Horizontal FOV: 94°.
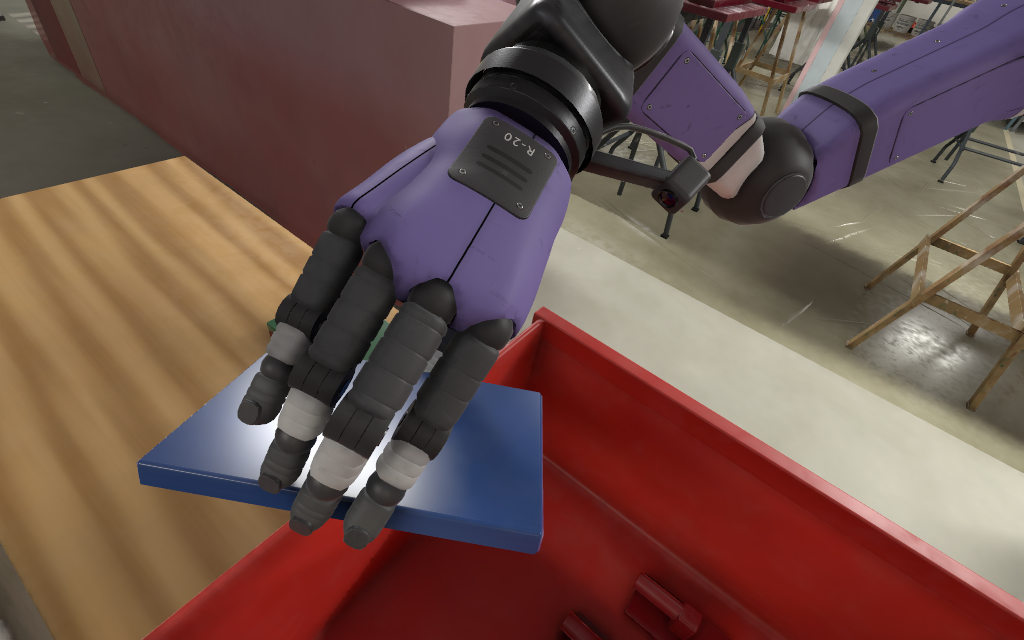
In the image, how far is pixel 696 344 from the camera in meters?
1.83

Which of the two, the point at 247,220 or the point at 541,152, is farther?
the point at 247,220

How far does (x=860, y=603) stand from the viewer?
331mm

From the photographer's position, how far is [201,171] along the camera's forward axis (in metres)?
0.79

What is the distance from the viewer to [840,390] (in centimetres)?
176.1

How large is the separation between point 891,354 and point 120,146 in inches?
139.89

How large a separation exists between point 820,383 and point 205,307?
1951 millimetres

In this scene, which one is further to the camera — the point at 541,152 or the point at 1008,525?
the point at 1008,525

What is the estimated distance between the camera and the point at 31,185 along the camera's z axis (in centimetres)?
192.0

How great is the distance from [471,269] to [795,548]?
33.9 cm

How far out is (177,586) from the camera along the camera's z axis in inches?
14.29

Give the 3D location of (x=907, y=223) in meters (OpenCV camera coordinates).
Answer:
(2.479, -0.605, 2.981)

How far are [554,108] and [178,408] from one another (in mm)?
478

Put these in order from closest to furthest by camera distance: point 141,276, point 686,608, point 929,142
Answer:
point 686,608 < point 929,142 < point 141,276

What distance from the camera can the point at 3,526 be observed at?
37.4cm

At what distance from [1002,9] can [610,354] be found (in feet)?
1.52

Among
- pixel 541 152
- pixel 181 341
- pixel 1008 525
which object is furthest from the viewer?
pixel 1008 525

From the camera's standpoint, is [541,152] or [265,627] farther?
[265,627]

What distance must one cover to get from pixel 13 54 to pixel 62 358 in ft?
12.26

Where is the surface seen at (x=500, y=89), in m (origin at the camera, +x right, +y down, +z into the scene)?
(-0.005, -0.094, 0.194)

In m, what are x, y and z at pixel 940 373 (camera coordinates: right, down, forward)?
(1.734, 0.216, 1.925)

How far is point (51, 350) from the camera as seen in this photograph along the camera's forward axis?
1.632ft

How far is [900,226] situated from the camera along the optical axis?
293.1cm
